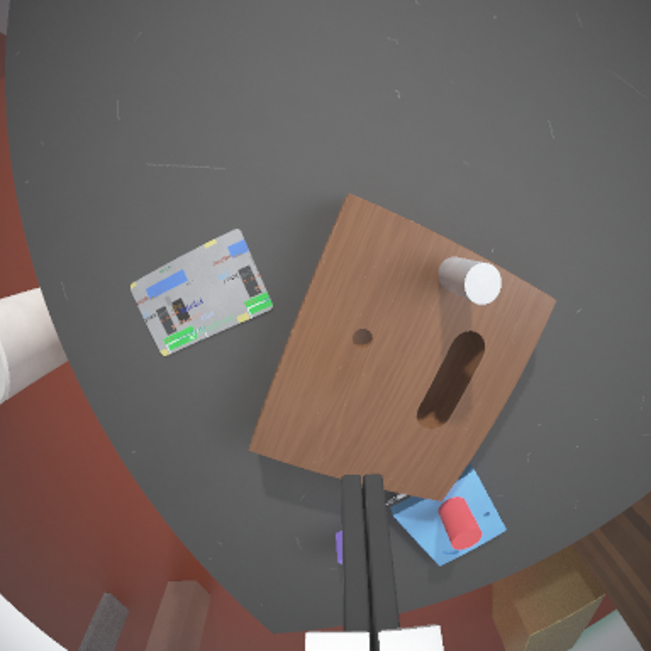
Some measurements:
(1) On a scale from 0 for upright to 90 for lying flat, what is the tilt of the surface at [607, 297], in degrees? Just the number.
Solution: 90
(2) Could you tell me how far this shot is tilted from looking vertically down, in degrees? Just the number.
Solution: 15
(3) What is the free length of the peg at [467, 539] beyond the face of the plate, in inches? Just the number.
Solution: 1.5
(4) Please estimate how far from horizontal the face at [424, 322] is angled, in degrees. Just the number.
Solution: 0
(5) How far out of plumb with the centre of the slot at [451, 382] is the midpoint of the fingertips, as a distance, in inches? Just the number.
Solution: 2.5
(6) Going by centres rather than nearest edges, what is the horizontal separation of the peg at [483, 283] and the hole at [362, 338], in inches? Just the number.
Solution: 2.5
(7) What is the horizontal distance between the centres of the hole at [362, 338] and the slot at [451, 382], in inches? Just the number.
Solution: 2.5
